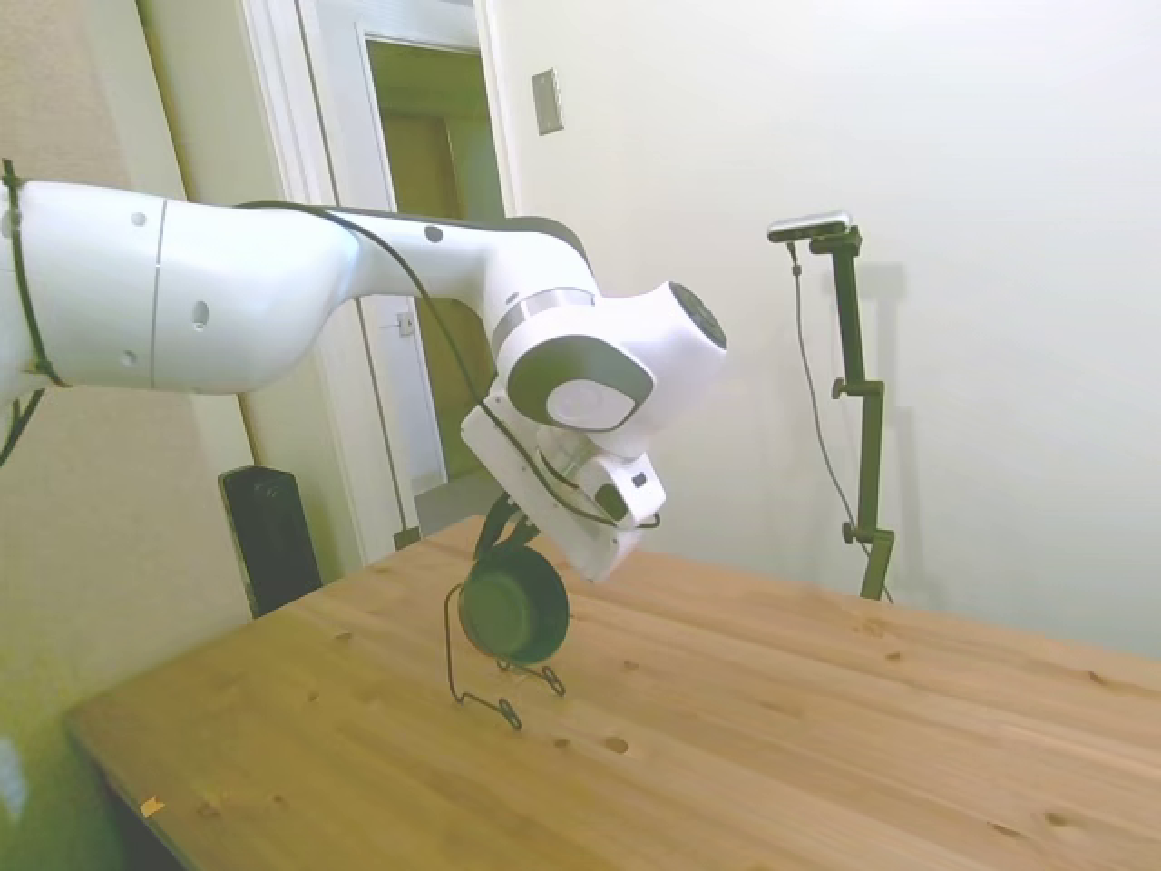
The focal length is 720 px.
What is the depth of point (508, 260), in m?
0.54
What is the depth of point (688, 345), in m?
0.53
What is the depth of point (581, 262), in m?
0.56
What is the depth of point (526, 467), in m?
0.65
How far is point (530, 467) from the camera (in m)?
0.65
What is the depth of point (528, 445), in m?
0.65
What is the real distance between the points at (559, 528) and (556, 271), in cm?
24.0
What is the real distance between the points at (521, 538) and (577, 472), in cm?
12.3
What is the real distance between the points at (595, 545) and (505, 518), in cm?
10.4
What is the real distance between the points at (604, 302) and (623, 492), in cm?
16.5
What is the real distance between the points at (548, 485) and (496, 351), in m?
0.17
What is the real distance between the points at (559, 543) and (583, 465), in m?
0.10
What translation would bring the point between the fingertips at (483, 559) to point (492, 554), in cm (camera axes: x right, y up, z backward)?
1.2, 0.9, 2.4
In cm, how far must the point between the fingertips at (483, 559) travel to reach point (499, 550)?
3.9
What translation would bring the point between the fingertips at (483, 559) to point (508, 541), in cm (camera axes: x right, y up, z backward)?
3.0, 2.4, 3.9
